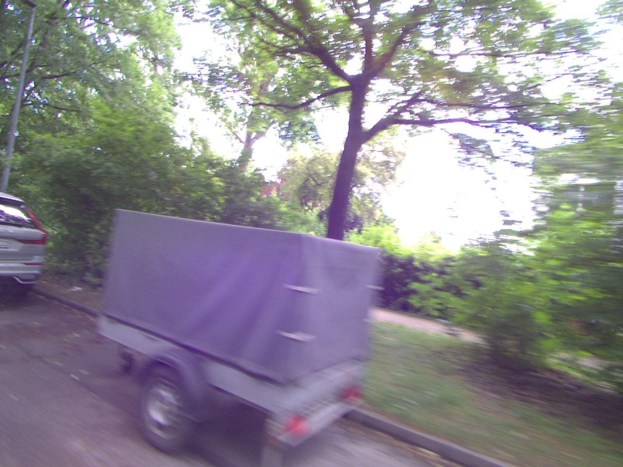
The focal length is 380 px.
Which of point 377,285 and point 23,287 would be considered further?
point 23,287

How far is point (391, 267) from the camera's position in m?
11.2

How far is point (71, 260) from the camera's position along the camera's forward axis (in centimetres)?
832

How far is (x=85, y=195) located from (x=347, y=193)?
193 inches

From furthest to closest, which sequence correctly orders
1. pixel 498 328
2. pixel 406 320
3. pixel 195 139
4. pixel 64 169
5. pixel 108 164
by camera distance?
pixel 195 139, pixel 406 320, pixel 64 169, pixel 108 164, pixel 498 328

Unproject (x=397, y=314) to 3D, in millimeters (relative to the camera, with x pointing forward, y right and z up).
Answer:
(9772, 2222, -2005)

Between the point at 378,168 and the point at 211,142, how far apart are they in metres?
7.79

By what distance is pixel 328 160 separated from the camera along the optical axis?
54.0 ft

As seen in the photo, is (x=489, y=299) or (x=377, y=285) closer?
(x=377, y=285)

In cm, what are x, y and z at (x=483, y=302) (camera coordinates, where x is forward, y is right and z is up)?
(637, 292, -113)

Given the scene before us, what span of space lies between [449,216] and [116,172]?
5847mm

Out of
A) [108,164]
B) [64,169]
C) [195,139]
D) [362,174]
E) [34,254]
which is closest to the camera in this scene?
[34,254]

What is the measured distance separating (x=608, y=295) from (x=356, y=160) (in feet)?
14.8

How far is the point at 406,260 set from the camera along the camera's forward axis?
36.0 feet

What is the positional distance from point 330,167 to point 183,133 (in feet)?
20.6

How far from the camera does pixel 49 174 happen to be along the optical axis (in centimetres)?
772

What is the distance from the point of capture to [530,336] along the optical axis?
16.6 ft

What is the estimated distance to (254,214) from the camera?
24.7 ft

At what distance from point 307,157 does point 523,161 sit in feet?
44.6

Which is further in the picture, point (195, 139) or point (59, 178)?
point (195, 139)

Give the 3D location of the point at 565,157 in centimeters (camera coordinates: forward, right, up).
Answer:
(354, 240, 69)

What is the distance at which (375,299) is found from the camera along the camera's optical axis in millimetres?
3144

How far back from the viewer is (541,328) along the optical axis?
5030 millimetres
